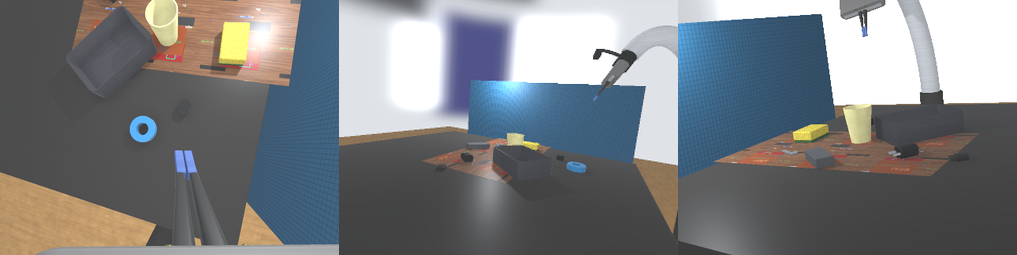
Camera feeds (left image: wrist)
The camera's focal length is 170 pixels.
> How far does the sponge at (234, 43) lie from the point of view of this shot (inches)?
16.2
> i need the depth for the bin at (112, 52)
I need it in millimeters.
492
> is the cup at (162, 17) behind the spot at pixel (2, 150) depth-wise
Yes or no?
no
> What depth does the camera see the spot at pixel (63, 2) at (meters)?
0.541
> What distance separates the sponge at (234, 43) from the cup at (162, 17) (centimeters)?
19.1
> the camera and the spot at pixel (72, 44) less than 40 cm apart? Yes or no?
no
